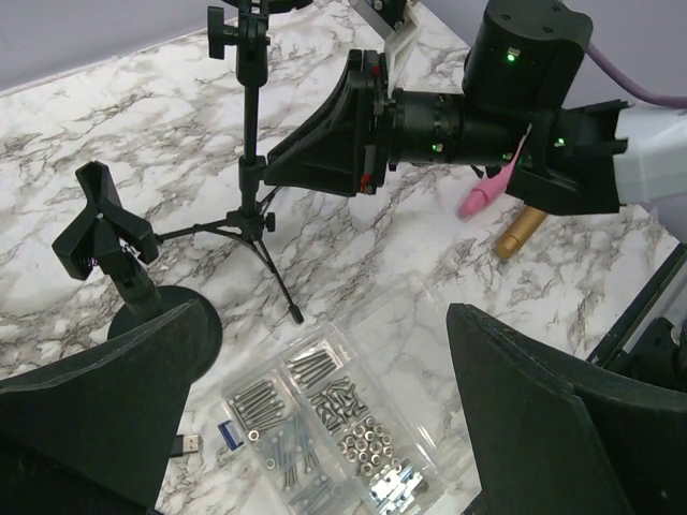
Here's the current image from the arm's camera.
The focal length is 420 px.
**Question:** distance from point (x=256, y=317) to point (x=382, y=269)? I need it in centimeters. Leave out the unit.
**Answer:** 16.4

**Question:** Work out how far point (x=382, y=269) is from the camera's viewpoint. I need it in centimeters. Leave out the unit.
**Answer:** 52.2

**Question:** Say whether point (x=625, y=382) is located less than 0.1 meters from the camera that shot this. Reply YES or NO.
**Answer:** YES

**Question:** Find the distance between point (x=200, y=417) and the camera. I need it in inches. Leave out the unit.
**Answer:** 16.1

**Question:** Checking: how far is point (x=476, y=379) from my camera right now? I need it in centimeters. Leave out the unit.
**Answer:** 12.0

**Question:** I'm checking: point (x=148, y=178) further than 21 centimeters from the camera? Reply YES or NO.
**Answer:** YES

